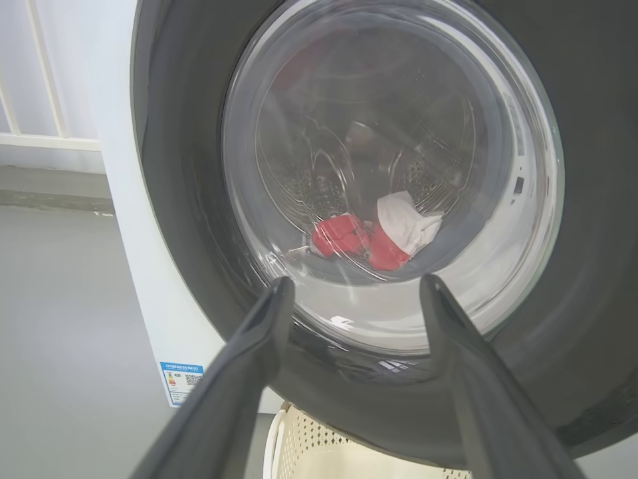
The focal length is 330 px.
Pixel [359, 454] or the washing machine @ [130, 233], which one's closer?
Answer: the washing machine @ [130, 233]
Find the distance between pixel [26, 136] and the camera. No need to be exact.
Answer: 50 inches
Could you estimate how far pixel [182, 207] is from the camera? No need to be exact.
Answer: 14 inches
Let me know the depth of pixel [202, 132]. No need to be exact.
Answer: 13 inches
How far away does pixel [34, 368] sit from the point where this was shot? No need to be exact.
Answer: 27 inches
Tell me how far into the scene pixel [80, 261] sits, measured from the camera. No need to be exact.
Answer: 41 inches
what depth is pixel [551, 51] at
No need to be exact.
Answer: 10 inches
